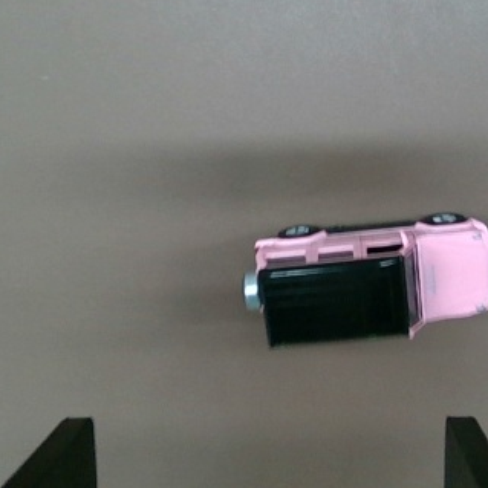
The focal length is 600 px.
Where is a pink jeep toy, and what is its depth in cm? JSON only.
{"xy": [329, 283], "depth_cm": 29.1}
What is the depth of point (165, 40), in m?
0.311
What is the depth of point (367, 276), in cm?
29.1
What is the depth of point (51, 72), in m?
0.317
